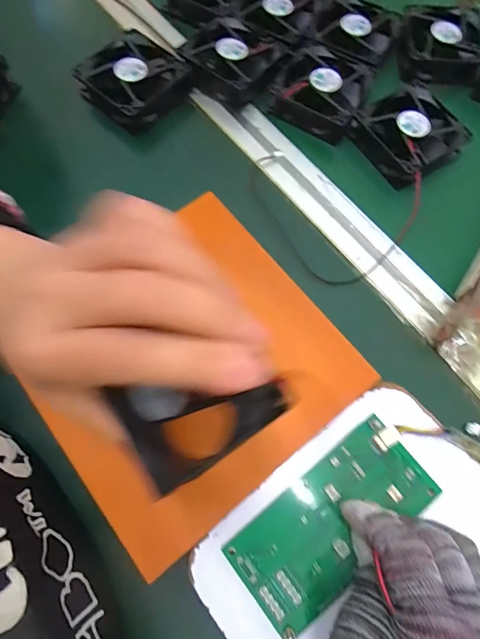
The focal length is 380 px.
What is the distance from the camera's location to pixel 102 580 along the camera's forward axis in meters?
0.26

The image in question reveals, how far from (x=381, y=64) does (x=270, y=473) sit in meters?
0.40

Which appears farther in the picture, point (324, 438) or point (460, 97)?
point (460, 97)

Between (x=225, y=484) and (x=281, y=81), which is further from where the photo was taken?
(x=281, y=81)

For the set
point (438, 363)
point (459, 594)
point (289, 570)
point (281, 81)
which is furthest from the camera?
point (281, 81)

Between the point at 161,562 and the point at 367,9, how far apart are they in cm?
54.0

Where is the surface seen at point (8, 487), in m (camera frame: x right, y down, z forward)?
(-0.128, 0.094, 0.212)

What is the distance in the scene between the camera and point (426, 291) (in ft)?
1.05

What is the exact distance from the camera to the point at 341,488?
254 mm

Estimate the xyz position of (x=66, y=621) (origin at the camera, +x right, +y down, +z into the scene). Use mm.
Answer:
(-87, 153, 192)

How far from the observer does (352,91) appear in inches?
14.63

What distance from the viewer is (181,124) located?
373mm

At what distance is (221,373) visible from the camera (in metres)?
0.13

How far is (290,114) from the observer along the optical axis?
14.14 inches

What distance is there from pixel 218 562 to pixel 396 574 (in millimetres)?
110

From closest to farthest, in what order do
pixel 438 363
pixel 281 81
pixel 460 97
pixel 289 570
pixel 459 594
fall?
pixel 459 594, pixel 289 570, pixel 438 363, pixel 281 81, pixel 460 97

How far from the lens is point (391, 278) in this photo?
321 mm

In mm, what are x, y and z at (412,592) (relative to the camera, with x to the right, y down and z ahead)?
(80, 126, 176)

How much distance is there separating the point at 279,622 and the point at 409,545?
100 millimetres

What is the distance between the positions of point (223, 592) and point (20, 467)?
14.7 centimetres

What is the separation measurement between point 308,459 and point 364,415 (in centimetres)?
5.0

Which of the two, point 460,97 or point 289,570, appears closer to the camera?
point 289,570

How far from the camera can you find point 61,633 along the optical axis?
0.609ft
